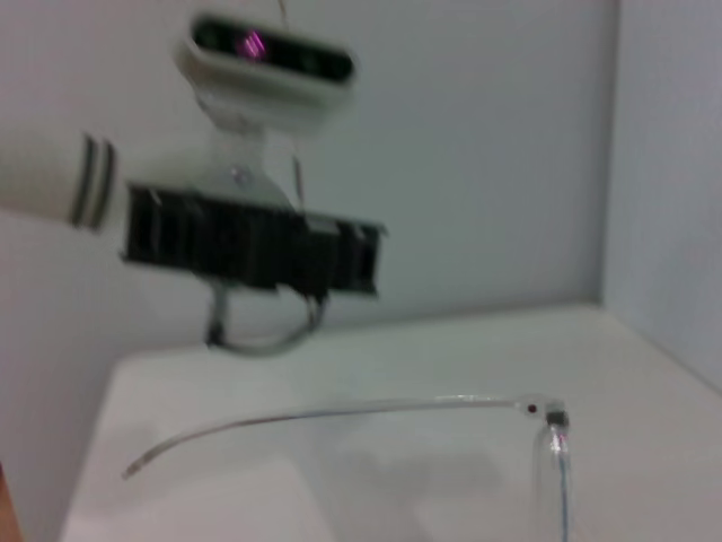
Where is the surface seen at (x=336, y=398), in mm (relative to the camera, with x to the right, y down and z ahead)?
(-34, 134, 728)

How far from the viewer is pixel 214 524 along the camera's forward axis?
0.556 meters

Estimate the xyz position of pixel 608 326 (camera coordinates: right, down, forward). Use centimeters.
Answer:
(30.9, 7.0, 88.4)

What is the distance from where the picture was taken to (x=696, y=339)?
720 millimetres

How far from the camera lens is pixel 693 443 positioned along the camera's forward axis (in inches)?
25.75

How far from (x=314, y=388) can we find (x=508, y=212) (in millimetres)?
329

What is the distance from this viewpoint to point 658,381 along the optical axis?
758mm

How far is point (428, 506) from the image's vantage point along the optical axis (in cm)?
57.4

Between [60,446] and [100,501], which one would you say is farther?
[60,446]

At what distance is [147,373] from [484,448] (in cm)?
38.6

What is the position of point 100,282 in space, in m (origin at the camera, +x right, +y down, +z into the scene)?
(-0.297, 0.011, 0.763)

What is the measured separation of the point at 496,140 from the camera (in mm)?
814

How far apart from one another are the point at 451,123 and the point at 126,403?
47.2 centimetres

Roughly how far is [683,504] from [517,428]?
0.522ft

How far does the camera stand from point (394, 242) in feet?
2.757

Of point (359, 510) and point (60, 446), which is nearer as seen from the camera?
point (359, 510)

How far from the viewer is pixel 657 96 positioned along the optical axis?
2.349ft

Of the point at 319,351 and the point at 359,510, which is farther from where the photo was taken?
the point at 319,351

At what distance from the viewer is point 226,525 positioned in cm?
55.4

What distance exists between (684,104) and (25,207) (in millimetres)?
594

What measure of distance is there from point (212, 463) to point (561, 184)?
52.9 centimetres
